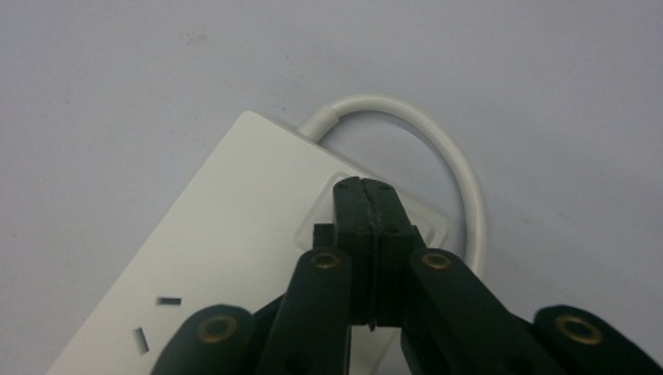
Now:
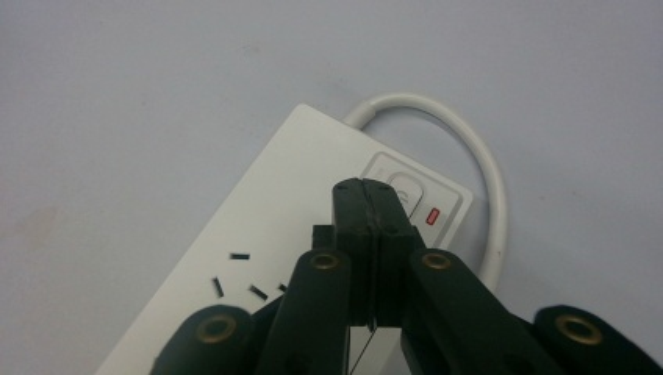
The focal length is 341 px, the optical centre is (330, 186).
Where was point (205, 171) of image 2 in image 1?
[139, 186]
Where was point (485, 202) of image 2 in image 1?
[462, 222]
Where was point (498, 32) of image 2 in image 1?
[478, 23]
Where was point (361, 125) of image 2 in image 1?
[322, 134]
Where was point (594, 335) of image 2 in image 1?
on the gripper
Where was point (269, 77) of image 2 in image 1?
[217, 73]
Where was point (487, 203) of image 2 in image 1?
[464, 224]
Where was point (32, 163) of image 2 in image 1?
out of view
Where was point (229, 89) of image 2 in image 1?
[168, 87]
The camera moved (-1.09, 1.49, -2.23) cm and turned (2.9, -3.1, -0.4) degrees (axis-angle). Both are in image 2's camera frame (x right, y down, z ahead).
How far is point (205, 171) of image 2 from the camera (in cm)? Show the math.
Same point in image 1: (139, 186)
Lens distortion: small
With the camera's turn undone = (139, 186) rotated by (-2.9, 3.1, 0.4) degrees = (162, 202)
Disparity in x = 162 - 205 = -43 px
Pixels from centre = 162 - 330 = -168 px
Depth = (focal length * move right - pixels from centre * move ahead) / disparity = (341 * (-1.09) - (-168) * (-2.23)) / (-43) = (-371.69 - 374.64) / (-43) = -746.33 / (-43) = 17.4 cm
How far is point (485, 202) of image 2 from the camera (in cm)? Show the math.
Same point in image 1: (462, 222)
Lens distortion: small
With the camera's turn undone = (462, 222) rotated by (-2.9, 3.1, 0.4) degrees = (484, 242)
Disparity in y = 242 - 202 = 40 px
Pixels from centre = 242 - 186 = 56 px
Depth = (focal length * move down - pixels from centre * move ahead) / disparity = (341 * 1.49 - 56 * (-2.23)) / 40 = (508.09 - (-124.88)) / 40 = 632.97 / 40 = 15.8 cm
